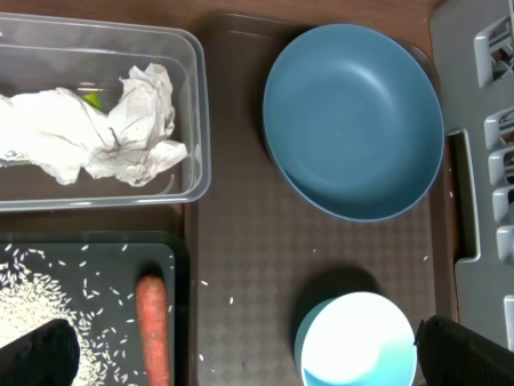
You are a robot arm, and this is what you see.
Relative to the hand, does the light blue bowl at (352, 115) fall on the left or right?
Right.
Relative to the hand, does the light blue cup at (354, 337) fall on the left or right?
Right.
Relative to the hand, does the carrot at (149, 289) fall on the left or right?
Left.
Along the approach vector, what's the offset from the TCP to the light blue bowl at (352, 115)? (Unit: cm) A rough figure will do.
35cm.
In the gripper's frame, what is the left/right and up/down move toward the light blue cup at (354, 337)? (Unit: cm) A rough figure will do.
Right: 12cm and down: 22cm.
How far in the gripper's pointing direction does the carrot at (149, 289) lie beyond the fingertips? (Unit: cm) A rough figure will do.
19cm.
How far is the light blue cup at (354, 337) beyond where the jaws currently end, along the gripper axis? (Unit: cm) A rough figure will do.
22cm.
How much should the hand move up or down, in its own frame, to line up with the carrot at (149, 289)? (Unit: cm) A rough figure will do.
Down: 14cm.
